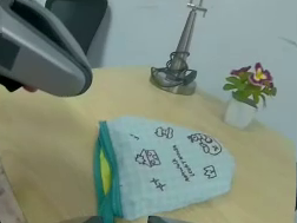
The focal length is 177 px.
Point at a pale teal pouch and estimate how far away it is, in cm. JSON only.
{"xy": [168, 167], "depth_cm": 20.3}
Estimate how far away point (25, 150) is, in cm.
23.2
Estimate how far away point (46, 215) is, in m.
0.17
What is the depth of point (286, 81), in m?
0.50
